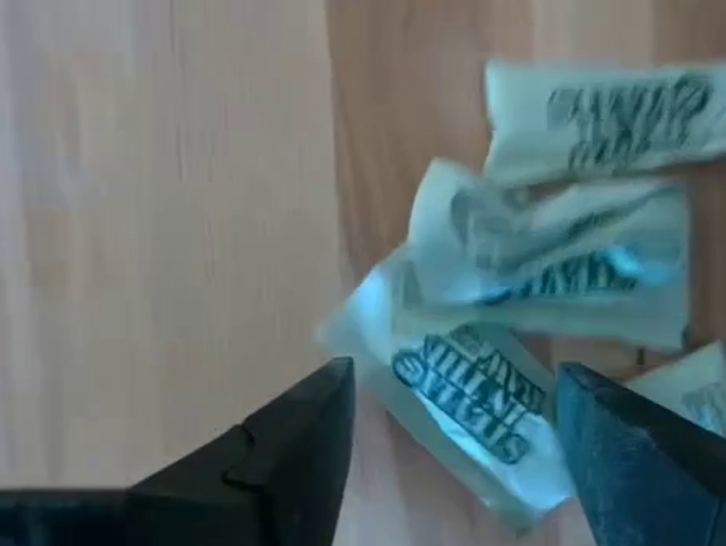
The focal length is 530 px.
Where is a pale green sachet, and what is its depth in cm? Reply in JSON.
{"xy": [586, 121], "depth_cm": 10.6}
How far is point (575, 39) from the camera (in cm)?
11.1
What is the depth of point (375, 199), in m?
0.112
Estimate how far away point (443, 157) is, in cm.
11.2
